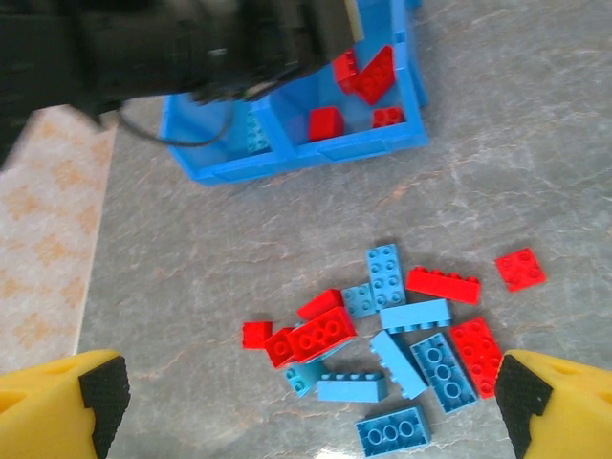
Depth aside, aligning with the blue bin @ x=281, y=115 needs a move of 3 centimeters left and 0 centimeters up.
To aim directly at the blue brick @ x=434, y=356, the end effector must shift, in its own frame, down.
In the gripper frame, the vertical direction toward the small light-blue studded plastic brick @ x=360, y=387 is down.
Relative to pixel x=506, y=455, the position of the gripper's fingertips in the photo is higher.
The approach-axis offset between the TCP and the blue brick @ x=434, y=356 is 19 centimeters.
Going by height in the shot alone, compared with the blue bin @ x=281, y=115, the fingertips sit lower.
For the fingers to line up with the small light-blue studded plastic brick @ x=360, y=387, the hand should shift 5 centimeters right.
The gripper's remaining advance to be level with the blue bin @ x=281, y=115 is 35 centimeters.
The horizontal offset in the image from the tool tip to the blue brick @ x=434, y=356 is 12 centimeters right.
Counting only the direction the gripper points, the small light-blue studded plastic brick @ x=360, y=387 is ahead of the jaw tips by 19 centimeters.
